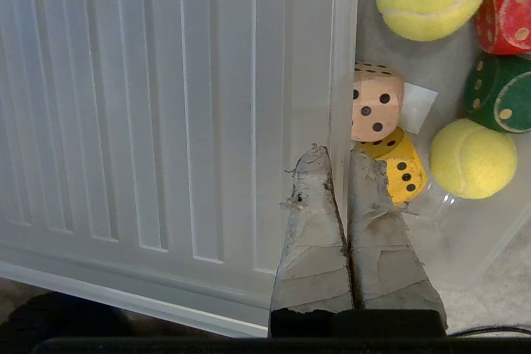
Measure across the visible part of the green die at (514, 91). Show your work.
True span ~ 5.4 cm
Endpoints: (503, 133), (525, 55)
Span in the image = sqrt((525 - 503)**2 + (133 - 55)**2) = 81 px
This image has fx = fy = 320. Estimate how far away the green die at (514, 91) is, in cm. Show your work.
Depth = focal length * true span / span in the image = 320 * 5.4 / 81 = 21.3 cm
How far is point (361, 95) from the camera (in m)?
0.224
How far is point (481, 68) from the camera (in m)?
0.242
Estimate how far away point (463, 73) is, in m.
0.263
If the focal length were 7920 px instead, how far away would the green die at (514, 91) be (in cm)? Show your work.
Depth = focal length * true span / span in the image = 7920 * 5.4 / 81 = 528.0 cm
